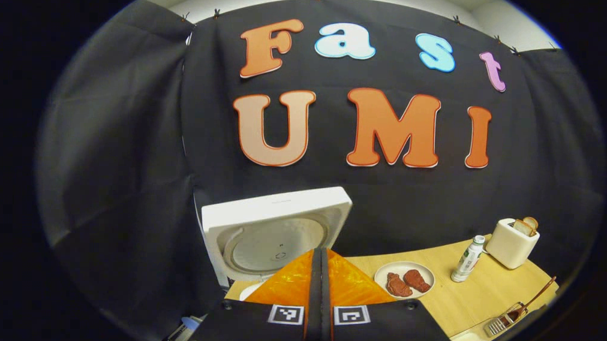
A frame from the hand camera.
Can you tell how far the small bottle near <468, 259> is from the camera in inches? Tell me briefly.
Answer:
I'd estimate 13.8 inches.
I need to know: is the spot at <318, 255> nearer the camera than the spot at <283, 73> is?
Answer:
yes
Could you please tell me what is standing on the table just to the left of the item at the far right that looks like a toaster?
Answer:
It is a small bottle with a light-coloured body.
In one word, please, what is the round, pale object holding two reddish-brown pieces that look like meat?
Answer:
Plate
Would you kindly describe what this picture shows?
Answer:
A gripper with orange fingers reaches over a wooden table holding various kitchen items, in front of a black curtain decorated with large colourful letters.
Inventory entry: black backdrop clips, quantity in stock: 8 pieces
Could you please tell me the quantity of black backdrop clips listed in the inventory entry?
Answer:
8 pieces
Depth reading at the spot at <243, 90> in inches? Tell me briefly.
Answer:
Roughly 25.0 inches from the viewpoint.
